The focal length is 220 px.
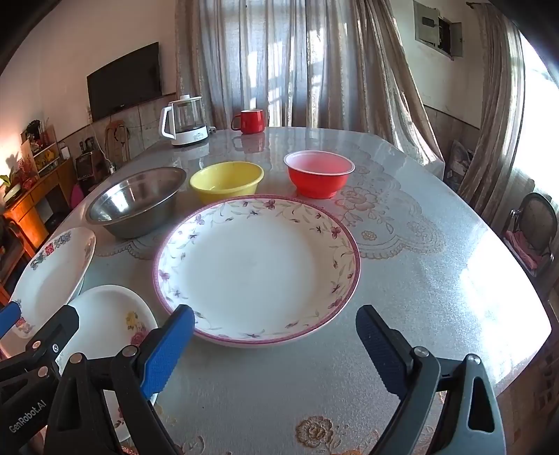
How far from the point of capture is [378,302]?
0.623 feet

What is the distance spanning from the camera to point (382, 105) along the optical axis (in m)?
1.316

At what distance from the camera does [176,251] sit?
0.222m

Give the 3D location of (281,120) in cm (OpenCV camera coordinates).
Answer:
(6.2, -108.3, 166.8)

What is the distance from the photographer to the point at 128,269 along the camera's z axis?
0.731 feet

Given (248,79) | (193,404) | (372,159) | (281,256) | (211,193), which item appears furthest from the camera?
(248,79)

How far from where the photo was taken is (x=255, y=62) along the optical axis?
130.9cm

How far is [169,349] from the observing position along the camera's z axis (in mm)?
76

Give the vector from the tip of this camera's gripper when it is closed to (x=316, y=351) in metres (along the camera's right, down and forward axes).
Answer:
(0.032, 0.051, 0.027)

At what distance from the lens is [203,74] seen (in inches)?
53.57

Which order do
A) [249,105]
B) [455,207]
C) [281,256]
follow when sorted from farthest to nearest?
[249,105], [455,207], [281,256]

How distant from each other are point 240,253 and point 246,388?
0.143m

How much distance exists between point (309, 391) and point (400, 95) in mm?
2056

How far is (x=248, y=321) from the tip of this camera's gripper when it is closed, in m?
0.057

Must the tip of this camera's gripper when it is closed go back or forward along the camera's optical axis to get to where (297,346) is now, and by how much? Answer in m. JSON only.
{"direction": "forward", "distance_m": 0.032}

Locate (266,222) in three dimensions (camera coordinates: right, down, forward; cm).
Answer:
(-1.1, -2.8, 27.7)

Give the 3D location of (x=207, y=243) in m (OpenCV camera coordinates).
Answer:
(-0.080, -0.001, 0.247)

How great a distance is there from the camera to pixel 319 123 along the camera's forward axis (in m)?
1.678

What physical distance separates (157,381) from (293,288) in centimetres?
15.2

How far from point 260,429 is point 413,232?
31.1cm

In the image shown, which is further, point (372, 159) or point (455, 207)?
point (372, 159)

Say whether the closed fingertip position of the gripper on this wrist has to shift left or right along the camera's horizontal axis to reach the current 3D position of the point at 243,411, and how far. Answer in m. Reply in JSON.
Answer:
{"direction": "left", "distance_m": 0.024}

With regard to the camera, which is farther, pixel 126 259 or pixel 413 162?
pixel 413 162

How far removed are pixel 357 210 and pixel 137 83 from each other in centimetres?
234.1

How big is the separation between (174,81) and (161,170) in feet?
6.180

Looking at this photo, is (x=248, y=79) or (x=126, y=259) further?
(x=248, y=79)

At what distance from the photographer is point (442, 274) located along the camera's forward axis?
20.9 cm
